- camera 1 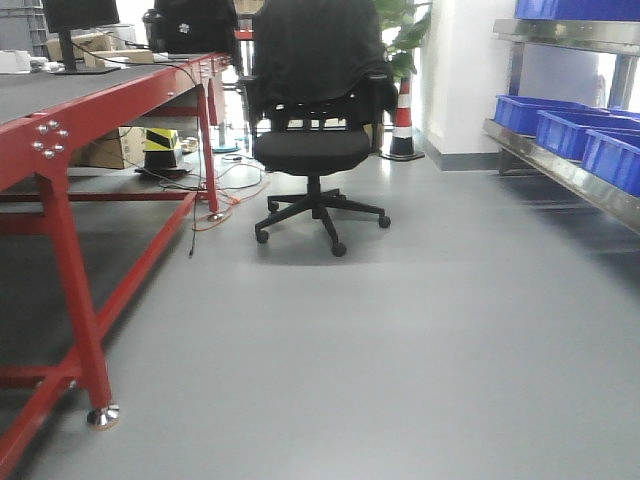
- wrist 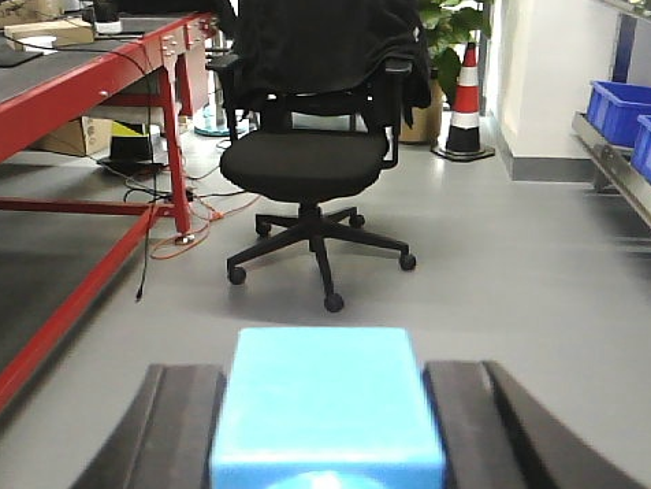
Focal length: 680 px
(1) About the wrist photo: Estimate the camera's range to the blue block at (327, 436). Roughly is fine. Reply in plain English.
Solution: The blue block at (327, 436) sits 0.1 metres from the camera.
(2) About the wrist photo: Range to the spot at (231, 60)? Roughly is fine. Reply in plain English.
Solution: The range from the camera to the spot at (231, 60) is 2.1 metres.
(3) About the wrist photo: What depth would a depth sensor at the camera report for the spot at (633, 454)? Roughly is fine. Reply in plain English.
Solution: The spot at (633, 454) sits 1.5 metres from the camera.
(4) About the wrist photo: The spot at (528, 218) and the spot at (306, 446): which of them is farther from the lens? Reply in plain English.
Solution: In terms of distance to the camera, between the spot at (528, 218) and the spot at (306, 446) the larger belongs to the spot at (528, 218).
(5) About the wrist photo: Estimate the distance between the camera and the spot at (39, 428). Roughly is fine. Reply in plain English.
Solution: In camera coordinates, the spot at (39, 428) has a depth of 1.6 metres.
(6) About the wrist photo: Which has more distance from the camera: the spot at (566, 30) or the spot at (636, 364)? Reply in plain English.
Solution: Checking the spot at (636, 364) against the spot at (566, 30), the farther from the camera turns out to be the spot at (566, 30).
